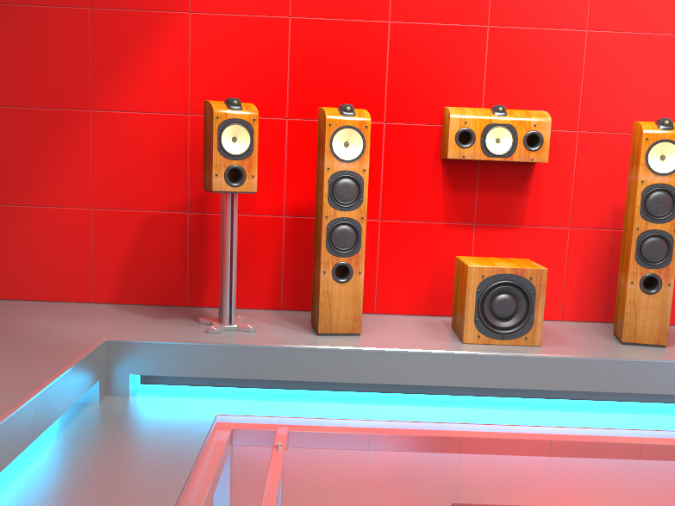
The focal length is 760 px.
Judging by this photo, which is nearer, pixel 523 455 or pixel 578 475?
pixel 578 475

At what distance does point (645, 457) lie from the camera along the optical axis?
97 cm

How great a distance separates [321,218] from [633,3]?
1.95 metres

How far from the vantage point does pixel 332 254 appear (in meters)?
3.51

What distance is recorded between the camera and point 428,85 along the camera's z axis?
12.9 feet

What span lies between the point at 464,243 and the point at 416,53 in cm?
100

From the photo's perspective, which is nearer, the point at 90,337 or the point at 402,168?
the point at 90,337

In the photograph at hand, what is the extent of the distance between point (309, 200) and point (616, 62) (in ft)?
5.63

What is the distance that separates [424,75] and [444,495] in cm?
332

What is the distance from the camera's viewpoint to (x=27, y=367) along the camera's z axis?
2809mm

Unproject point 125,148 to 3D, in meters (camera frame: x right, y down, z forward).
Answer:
(-1.09, -0.53, 3.96)

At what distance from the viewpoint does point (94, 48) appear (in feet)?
12.8

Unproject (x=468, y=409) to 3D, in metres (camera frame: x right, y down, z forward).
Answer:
(0.57, 0.68, 3.32)

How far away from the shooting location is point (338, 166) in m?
3.42

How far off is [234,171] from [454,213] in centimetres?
117

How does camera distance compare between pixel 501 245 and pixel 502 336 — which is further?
pixel 501 245

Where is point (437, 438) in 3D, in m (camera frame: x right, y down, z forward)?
(0.13, 0.25, 1.01)

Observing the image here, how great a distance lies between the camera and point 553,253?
4.03 meters

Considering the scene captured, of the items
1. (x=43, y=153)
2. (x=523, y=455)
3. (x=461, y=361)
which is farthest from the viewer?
(x=43, y=153)

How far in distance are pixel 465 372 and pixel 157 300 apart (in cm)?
171

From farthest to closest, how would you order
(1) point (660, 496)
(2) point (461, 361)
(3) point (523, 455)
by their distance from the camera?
1. (2) point (461, 361)
2. (3) point (523, 455)
3. (1) point (660, 496)

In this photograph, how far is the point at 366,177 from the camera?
3.45 meters

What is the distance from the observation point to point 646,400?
3.52m
